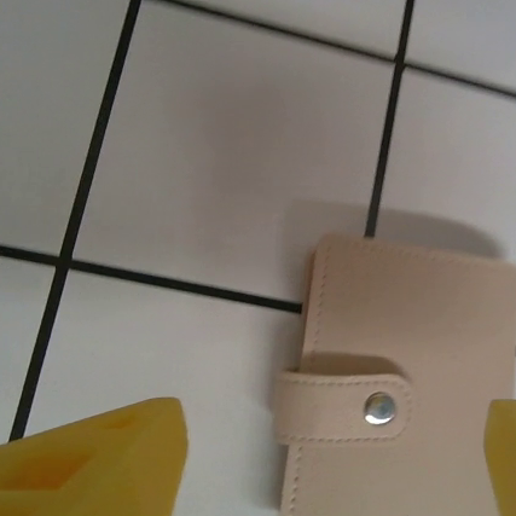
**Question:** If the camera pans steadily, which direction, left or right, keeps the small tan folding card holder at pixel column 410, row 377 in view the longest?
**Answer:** right

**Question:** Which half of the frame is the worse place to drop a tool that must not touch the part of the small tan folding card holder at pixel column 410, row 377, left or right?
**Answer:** right

